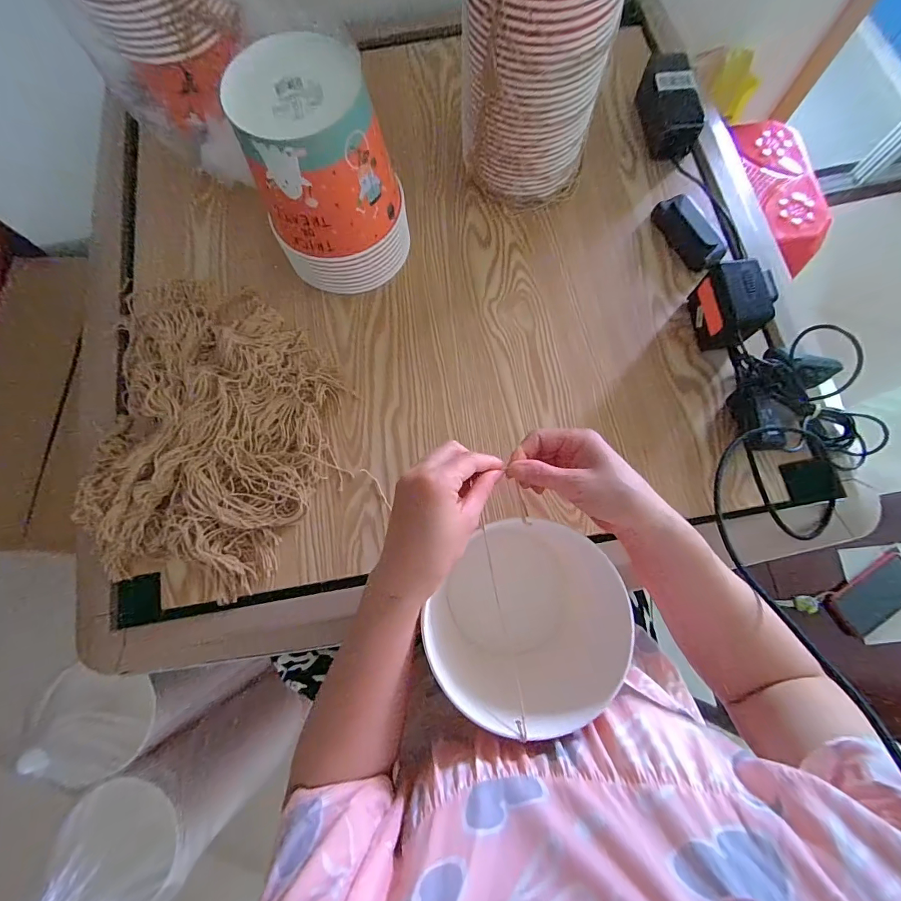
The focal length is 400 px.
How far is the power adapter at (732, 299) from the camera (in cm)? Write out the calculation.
Endpoints: (732, 260), (732, 348)
Physical span ≈ 10.3 cm
Span in the image = 348 - 260 = 88 px
Depth = focal length * physical span / span in the image = 400 * 10.3 / 88 = 46.8 cm
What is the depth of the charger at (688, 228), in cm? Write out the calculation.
Endpoints: (663, 200), (713, 266)
Physical span ≈ 10.8 cm
Span in the image = sqrt((713 - 663)^2 + (266 - 200)^2) = 83 px
Depth = focal length * physical span / span in the image = 400 * 10.8 / 83 = 52.0 cm
